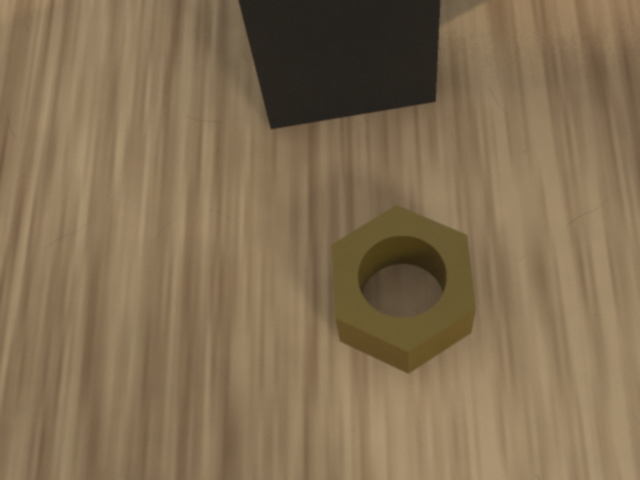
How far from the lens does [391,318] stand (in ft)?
0.862

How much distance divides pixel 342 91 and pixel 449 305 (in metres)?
0.079

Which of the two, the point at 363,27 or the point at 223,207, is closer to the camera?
the point at 363,27

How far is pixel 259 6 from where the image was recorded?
0.258m

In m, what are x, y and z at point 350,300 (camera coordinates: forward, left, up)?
(0.266, -0.008, -0.017)

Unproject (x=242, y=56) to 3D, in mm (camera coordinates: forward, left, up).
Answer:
(328, 26, 63)

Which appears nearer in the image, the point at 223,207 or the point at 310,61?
the point at 310,61

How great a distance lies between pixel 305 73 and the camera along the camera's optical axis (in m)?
0.289

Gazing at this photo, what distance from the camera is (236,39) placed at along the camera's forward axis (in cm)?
33.1

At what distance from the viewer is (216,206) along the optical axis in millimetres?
305

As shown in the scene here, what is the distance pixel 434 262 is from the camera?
27.9 cm

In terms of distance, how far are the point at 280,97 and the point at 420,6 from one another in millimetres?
55

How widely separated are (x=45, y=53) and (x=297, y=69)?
10.3 cm

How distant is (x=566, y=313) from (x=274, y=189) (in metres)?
0.097

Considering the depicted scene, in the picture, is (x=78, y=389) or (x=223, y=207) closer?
(x=78, y=389)

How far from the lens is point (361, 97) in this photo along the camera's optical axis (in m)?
0.305

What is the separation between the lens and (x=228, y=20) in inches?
13.19
